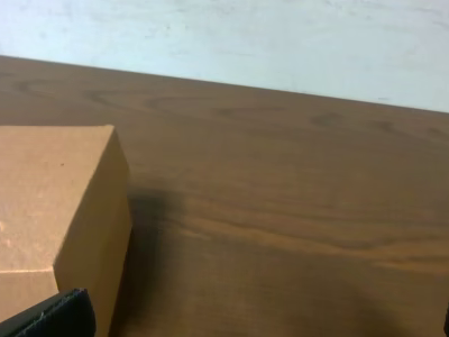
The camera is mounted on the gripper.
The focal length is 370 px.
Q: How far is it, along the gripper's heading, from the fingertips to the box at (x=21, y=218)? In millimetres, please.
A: Approximately 80 millimetres
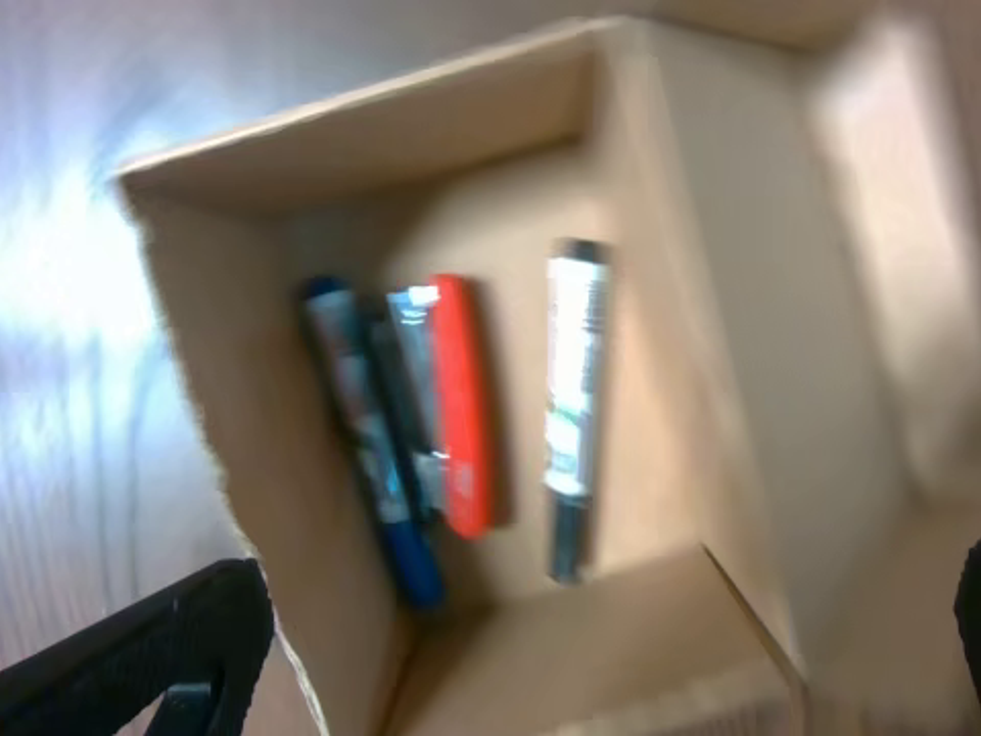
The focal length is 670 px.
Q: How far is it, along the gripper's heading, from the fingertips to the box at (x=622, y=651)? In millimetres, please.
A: Approximately 96 millimetres
